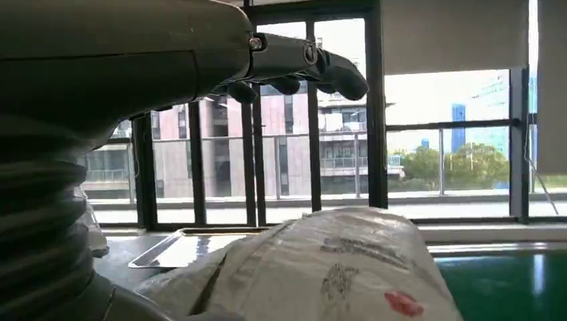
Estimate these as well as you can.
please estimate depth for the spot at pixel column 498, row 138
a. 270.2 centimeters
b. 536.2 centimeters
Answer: a
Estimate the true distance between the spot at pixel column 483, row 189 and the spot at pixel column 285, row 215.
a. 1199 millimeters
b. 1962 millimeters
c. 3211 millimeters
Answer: b
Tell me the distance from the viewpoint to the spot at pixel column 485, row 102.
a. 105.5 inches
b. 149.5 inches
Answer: a
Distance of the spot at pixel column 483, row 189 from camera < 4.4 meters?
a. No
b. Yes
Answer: b
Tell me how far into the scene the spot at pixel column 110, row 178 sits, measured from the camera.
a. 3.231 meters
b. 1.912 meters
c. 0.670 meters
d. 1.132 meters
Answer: a
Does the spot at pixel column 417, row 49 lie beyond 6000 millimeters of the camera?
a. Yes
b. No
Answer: b
